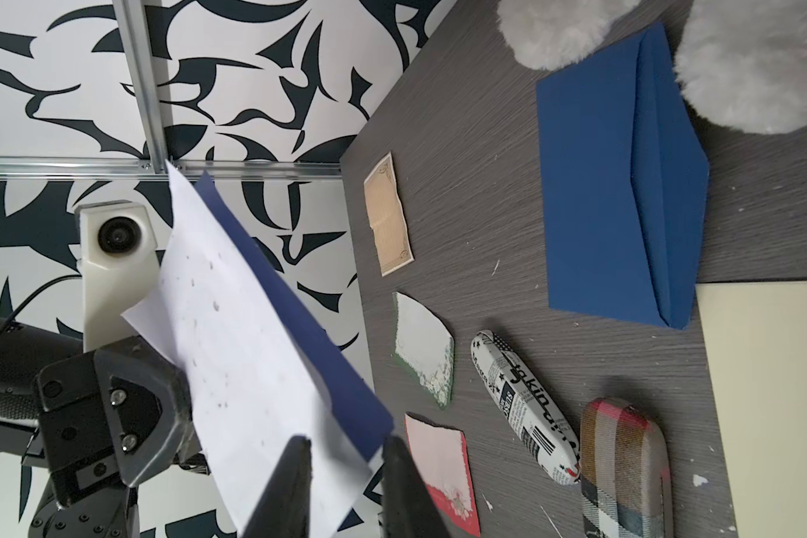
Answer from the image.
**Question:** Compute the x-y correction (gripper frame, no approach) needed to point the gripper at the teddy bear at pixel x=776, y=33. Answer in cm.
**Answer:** right by 20.3 cm, then up by 8.3 cm

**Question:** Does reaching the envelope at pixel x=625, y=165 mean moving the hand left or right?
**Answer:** right

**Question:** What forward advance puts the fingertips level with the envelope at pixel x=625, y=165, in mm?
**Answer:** approx. 256 mm

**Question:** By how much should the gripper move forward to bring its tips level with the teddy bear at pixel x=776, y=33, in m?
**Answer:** approx. 0.148 m

